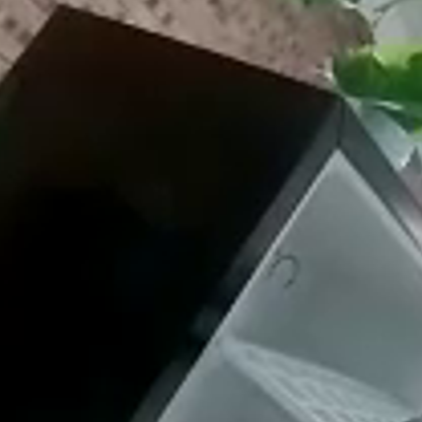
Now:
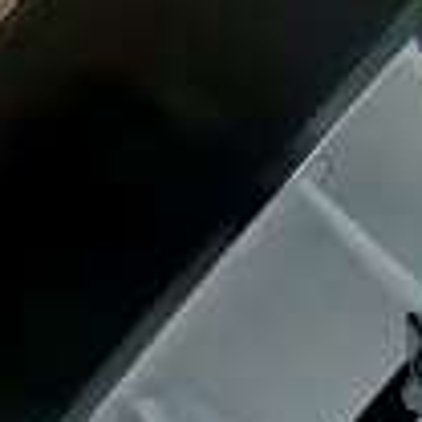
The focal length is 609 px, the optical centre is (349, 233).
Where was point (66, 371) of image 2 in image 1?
out of view
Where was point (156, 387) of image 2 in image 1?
out of view
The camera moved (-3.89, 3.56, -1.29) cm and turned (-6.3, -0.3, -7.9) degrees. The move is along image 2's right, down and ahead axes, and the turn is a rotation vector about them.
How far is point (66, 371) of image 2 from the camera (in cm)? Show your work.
Same point in image 1: out of view, so can't triangulate
Estimated depth ≈ 35.1 cm
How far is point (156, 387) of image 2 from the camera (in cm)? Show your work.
Same point in image 1: out of view, so can't triangulate
Estimated depth ≈ 70.2 cm
